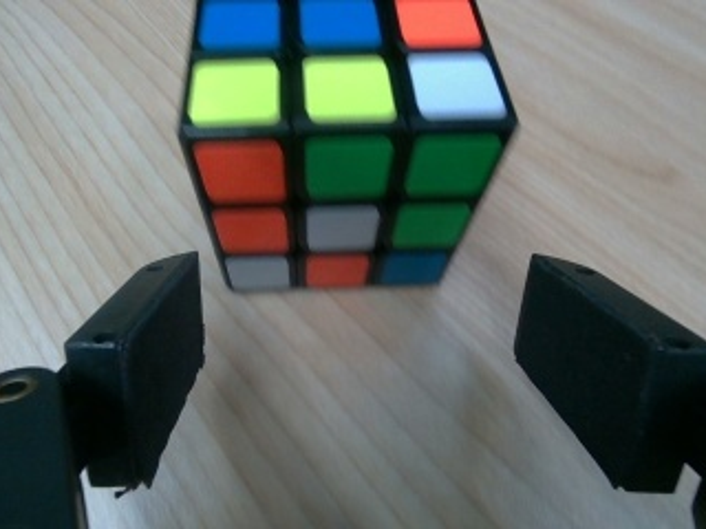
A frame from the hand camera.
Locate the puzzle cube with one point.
x=347, y=137
